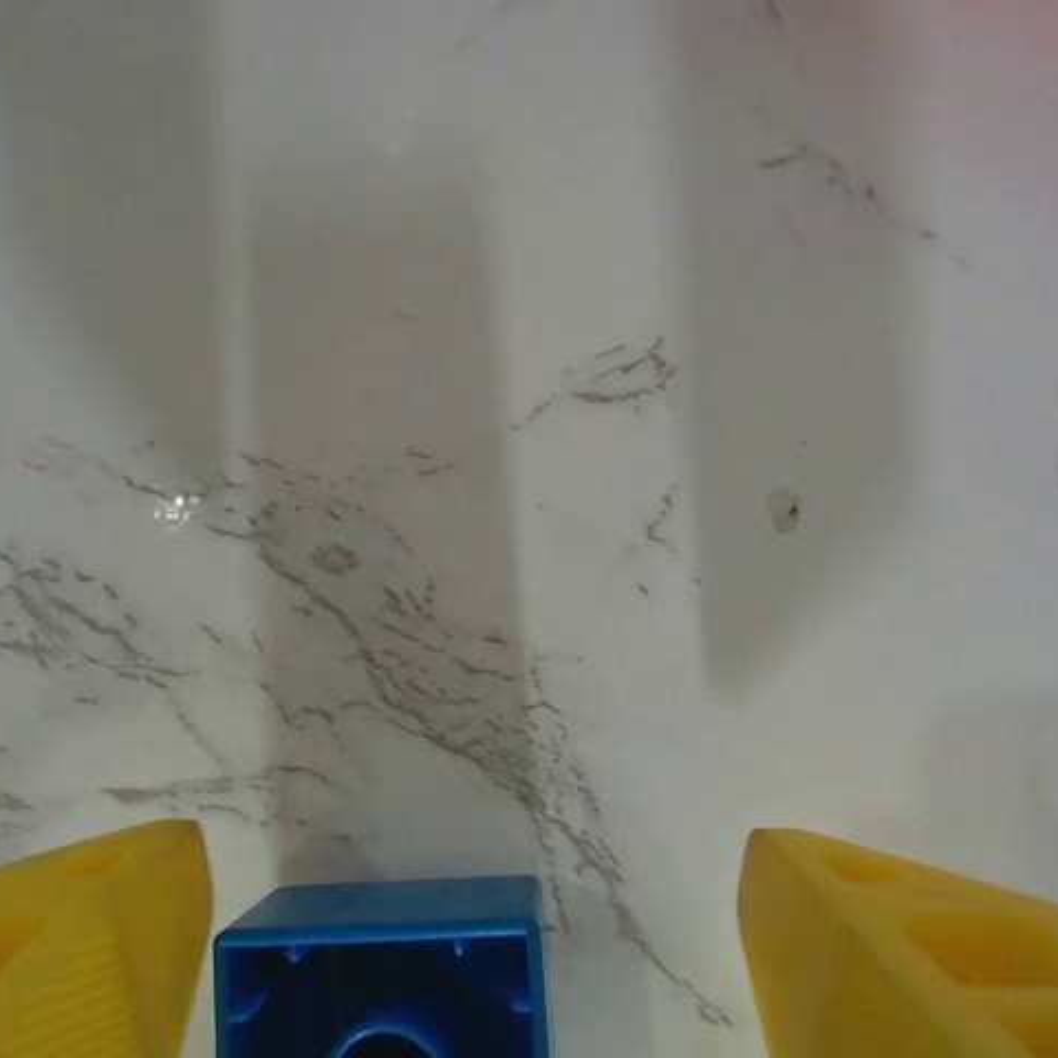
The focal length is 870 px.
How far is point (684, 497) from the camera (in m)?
0.110
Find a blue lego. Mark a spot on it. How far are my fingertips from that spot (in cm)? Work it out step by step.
Where the fingertips would meet: pixel (476, 871), depth ≈ 9.3 cm
Blue lego: pixel (371, 968), depth ≈ 8.6 cm
Ahead = object depth − fingertip depth = 8.6 − 9.3 = -0.7 cm
Right of the fingertips ≈ -1.1 cm
Down from the fingertips ≈ 0.7 cm
Distance = √(ahead² + right² + down²) = √((-0.7)² + (-1.1)² + 0.7²) = 1.5 cm
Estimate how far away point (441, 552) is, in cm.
11.1
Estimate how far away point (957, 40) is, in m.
0.116
